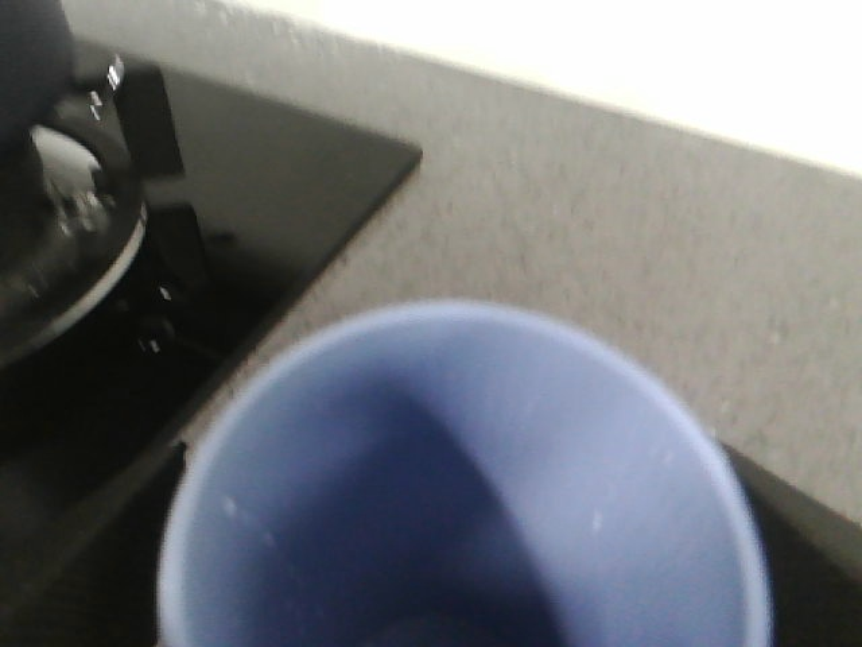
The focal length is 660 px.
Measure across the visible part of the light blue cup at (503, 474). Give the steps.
True span ~ 8.0 cm
Opposite edges: (186, 474), (733, 474)
Span in the image = 733 - 186 = 547 px
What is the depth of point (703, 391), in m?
0.253
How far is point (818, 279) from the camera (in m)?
0.302
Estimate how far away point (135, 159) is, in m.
0.275
